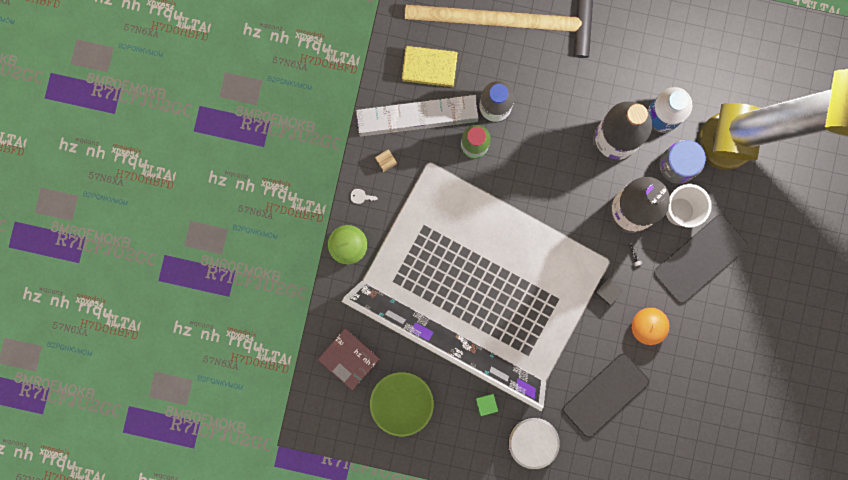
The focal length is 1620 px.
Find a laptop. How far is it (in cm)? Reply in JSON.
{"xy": [480, 283], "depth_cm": 275.0}
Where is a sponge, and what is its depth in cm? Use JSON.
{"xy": [429, 66], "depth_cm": 275.7}
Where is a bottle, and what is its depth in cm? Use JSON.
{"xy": [622, 131], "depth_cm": 255.4}
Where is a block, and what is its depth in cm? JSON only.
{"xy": [609, 291], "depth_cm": 272.8}
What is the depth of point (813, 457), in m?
2.74
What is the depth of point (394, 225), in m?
2.76
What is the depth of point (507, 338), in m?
2.74
